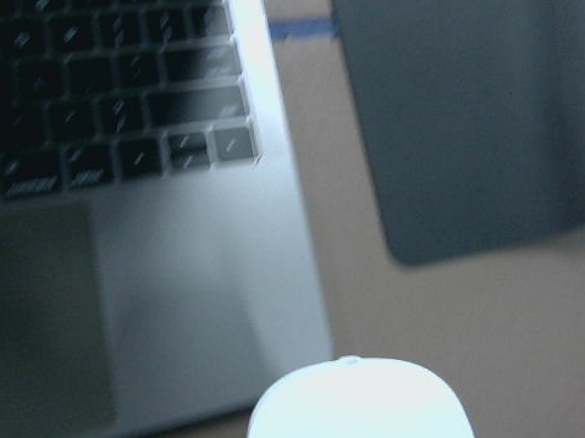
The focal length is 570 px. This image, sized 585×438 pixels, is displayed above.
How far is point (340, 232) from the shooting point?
25.2 centimetres

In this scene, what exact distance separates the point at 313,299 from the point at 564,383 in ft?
0.413

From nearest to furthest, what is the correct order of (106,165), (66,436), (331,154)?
(66,436) → (106,165) → (331,154)

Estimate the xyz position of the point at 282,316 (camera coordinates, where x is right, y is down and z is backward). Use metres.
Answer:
(-0.004, 0.040, -0.233)

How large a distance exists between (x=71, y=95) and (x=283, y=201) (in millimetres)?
96

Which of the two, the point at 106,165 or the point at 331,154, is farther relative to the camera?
the point at 331,154

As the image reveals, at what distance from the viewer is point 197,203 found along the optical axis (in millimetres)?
237

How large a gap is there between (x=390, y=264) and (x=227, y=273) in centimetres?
7.3

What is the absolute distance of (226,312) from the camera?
230 mm

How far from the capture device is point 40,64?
239 mm

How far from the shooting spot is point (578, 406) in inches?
9.95

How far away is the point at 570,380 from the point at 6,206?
0.832 ft

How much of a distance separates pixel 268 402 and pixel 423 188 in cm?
15.0

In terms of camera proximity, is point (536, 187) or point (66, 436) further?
point (536, 187)

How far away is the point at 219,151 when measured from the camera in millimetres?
244

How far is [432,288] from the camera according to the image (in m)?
0.253

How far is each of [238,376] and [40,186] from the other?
0.108m

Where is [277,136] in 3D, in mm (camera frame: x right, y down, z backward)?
(-6, -36, -250)

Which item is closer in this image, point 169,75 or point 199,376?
point 199,376

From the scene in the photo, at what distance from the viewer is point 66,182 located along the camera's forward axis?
231mm

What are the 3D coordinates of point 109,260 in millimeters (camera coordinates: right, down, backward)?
(-72, 16, -227)

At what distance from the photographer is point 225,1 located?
0.849 feet

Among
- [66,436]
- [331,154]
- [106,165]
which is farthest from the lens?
[331,154]
